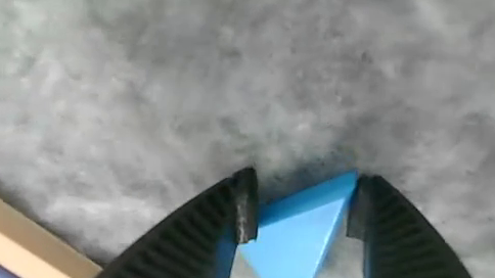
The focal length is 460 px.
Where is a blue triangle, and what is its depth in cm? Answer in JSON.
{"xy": [297, 246], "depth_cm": 11.2}
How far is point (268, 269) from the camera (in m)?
0.119
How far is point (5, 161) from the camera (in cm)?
12.2
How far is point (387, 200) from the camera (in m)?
0.106
